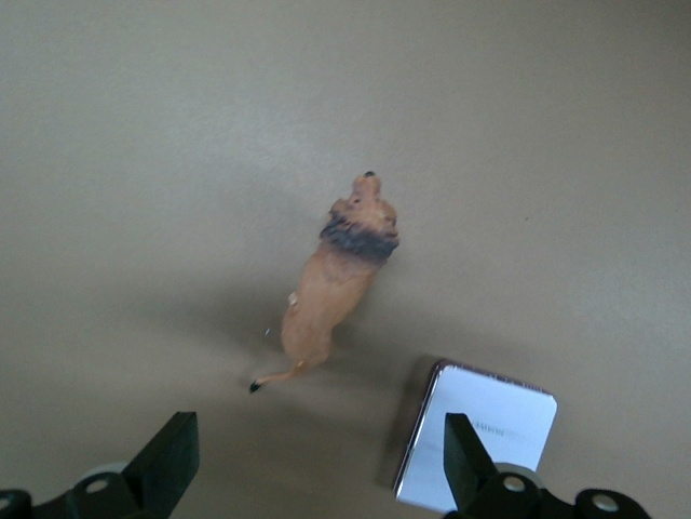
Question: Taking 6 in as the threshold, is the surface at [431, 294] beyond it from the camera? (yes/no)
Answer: yes

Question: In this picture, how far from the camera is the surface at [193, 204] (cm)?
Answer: 23.0 cm

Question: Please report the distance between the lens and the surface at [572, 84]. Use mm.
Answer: 244 mm

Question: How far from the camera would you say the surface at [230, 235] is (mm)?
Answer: 233 mm

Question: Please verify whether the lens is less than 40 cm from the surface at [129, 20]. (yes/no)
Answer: yes

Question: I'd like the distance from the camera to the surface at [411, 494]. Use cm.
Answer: 25.0 cm

